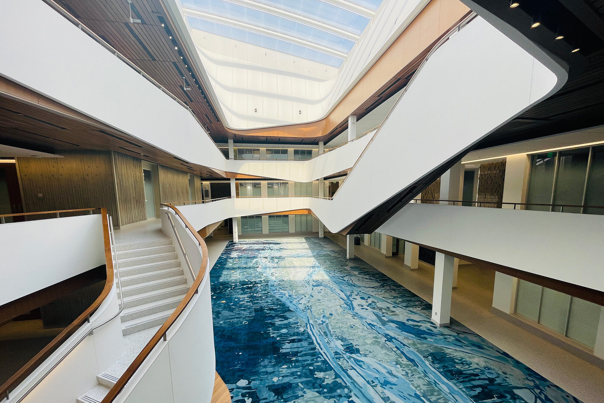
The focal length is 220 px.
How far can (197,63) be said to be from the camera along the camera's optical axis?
767 centimetres

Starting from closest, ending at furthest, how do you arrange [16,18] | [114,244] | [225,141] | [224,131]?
[16,18]
[114,244]
[224,131]
[225,141]

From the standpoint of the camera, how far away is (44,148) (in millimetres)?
7559

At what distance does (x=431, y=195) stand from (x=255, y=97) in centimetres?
1393

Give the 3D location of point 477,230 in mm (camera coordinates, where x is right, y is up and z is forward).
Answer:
(4567, -757, 5859)

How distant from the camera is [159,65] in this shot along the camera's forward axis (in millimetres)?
7973

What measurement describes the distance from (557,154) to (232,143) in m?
17.9

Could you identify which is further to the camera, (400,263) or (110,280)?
(400,263)

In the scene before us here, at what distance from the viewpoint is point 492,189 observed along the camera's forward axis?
10359 millimetres

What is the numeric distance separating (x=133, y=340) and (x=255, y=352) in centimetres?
325

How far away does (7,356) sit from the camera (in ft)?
22.1

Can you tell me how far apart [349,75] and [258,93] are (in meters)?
7.76

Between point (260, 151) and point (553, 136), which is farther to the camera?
point (260, 151)

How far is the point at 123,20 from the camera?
571cm

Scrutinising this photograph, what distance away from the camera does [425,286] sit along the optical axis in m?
10.3

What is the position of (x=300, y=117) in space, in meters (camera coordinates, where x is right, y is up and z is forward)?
(-0.16, 6.83, 18.20)

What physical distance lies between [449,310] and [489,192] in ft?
21.1

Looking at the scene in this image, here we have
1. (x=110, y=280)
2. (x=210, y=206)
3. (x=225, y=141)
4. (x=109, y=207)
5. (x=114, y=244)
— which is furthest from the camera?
(x=225, y=141)

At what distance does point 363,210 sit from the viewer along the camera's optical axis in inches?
297

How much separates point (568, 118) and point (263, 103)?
1612cm

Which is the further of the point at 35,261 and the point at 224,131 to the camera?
the point at 224,131

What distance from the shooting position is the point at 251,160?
17.8m

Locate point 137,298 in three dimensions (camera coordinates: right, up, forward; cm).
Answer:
(-341, -201, 465)
